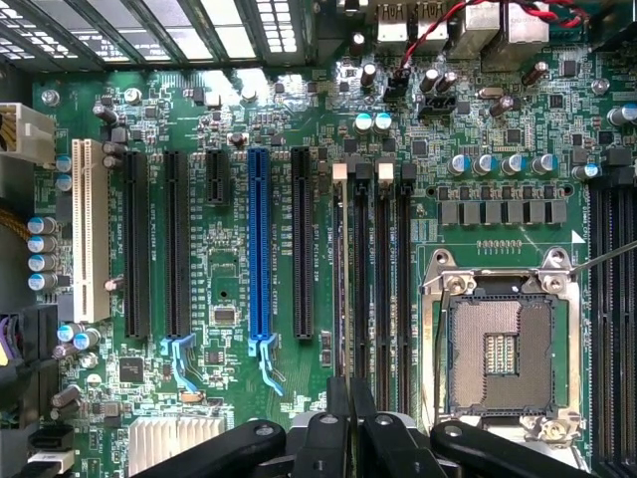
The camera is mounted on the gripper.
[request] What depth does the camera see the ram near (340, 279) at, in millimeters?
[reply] 191mm
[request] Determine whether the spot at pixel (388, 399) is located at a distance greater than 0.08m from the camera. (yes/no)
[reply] yes
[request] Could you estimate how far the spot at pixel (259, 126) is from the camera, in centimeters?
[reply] 19.5cm
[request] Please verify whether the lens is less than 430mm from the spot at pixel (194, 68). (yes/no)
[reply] yes
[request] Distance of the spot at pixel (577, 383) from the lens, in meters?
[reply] 0.190m
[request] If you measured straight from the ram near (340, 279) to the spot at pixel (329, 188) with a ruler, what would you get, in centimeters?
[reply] 4.5cm
